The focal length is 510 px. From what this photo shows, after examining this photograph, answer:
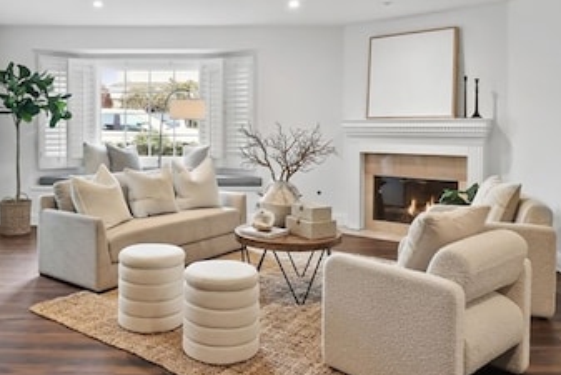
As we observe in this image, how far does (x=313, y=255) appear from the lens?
512 cm

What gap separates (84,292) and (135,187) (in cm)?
109

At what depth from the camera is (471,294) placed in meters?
2.48

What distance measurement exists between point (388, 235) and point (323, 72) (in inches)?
83.4

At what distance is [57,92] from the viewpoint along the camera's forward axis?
621cm

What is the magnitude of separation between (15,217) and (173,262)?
10.6ft

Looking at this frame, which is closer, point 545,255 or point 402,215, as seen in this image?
point 545,255

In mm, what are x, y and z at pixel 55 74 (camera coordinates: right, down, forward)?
(-2876, -1438, 6088)

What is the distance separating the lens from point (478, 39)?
18.4ft

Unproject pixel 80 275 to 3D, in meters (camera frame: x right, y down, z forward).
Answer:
(-1.54, 0.67, 3.83)

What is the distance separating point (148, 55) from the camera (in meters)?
6.43

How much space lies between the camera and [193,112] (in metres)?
5.80

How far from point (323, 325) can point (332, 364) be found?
0.62ft

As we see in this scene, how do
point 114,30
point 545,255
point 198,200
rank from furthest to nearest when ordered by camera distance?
point 114,30
point 198,200
point 545,255

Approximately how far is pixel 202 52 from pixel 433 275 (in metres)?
4.82

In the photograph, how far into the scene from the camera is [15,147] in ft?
19.6

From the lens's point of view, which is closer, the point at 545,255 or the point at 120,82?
the point at 545,255

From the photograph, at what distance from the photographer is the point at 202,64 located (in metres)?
6.52

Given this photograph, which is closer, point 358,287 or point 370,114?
point 358,287

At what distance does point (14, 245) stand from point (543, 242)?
15.2 ft

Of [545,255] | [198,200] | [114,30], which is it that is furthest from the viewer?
[114,30]

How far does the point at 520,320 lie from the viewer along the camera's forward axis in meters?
2.84

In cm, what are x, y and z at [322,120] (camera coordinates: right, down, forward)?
(49, -86, 659)
